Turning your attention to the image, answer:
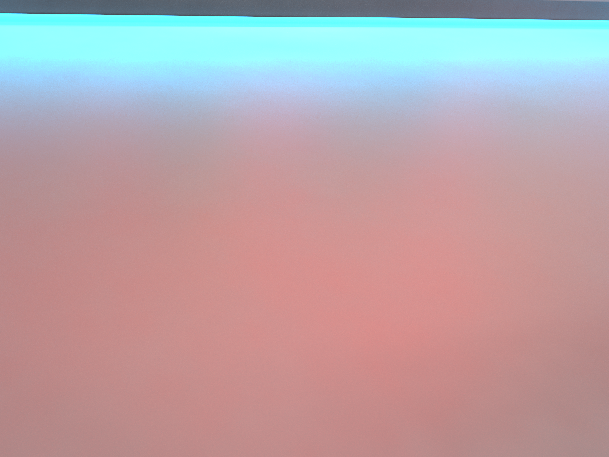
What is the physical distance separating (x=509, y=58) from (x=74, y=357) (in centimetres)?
177

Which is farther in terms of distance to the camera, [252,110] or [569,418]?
[252,110]

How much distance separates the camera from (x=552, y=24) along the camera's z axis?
109 inches

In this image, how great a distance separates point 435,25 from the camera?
2590mm

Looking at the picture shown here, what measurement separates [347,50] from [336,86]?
420 millimetres

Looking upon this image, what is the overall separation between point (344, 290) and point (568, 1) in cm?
239

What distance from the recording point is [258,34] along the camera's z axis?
225 cm

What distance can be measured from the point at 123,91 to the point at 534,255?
982mm

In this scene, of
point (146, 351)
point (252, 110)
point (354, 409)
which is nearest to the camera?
point (354, 409)

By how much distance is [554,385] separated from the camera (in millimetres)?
735

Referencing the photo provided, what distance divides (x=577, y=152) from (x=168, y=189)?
789 millimetres

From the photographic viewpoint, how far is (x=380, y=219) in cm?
108

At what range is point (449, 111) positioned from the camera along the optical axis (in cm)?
162

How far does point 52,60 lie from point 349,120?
79 centimetres

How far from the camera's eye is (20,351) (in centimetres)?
74

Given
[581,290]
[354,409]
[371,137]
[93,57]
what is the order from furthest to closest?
1. [93,57]
2. [371,137]
3. [581,290]
4. [354,409]

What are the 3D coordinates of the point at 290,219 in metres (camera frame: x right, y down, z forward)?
(-0.02, -0.01, 1.06)

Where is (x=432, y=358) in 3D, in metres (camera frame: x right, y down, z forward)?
(0.13, 0.14, 0.77)

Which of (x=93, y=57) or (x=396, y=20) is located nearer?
(x=93, y=57)

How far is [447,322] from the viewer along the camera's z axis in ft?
2.73

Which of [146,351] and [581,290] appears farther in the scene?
[581,290]

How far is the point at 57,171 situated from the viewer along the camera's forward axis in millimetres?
1172

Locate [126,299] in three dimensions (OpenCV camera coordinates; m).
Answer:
(-0.20, 0.08, 0.84)
